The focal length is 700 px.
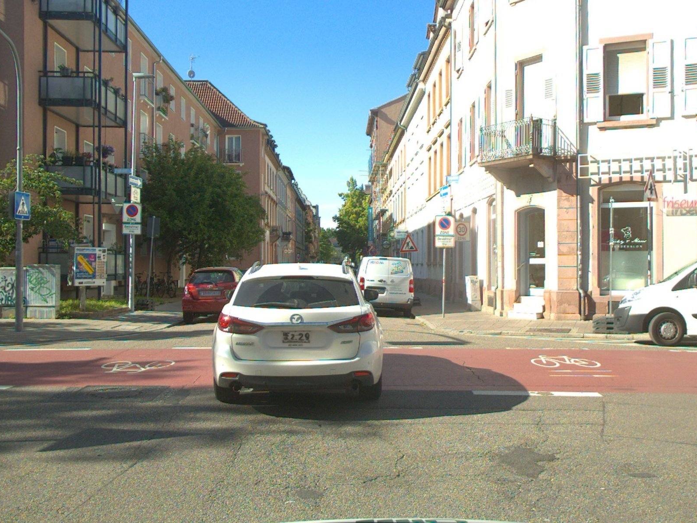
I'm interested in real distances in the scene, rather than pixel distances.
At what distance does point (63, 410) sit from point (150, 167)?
84.6ft

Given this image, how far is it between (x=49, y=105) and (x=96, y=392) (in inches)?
721

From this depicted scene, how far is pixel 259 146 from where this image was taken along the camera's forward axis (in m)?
58.8

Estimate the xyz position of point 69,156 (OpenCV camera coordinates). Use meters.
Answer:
(-9.28, -3.35, 23.80)

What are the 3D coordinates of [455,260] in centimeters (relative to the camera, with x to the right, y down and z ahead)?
(449, -3, 2942)

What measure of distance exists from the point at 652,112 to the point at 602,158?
1.67 meters

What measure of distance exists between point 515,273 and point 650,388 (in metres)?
12.1

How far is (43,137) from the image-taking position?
79.2 feet

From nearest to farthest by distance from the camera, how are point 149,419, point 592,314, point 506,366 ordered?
point 149,419, point 506,366, point 592,314

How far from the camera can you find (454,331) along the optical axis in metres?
17.6

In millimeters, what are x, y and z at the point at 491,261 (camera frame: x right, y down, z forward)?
(4729, 3, 23130)

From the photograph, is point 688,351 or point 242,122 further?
point 242,122

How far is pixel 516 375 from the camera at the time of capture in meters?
9.27

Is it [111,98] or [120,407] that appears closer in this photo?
[120,407]

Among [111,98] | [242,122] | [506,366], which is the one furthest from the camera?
[242,122]

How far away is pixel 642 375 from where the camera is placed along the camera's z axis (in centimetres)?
924

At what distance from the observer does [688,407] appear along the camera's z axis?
7302mm

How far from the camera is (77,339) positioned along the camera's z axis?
1531 centimetres

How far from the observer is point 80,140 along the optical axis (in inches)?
1078

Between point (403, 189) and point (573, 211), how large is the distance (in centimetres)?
3507

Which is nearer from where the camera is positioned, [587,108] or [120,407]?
[120,407]

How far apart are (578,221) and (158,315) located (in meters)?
12.6

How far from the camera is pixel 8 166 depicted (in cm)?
2274
